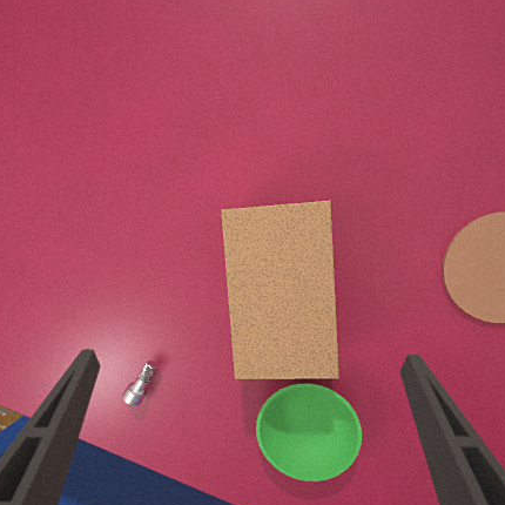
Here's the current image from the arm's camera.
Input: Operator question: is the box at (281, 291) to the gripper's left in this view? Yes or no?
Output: No
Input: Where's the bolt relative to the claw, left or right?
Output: Left
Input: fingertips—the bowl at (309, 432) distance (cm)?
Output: 24.6 cm
